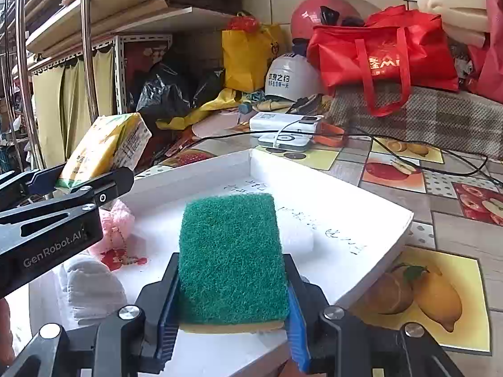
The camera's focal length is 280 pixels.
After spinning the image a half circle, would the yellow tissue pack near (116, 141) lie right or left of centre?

Right

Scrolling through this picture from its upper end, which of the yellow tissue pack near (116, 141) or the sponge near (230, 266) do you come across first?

The yellow tissue pack

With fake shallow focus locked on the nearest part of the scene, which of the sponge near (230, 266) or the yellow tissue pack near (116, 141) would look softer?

The yellow tissue pack

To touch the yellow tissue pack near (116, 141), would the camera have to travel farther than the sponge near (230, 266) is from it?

Yes

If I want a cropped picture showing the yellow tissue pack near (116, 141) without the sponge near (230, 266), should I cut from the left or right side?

Right

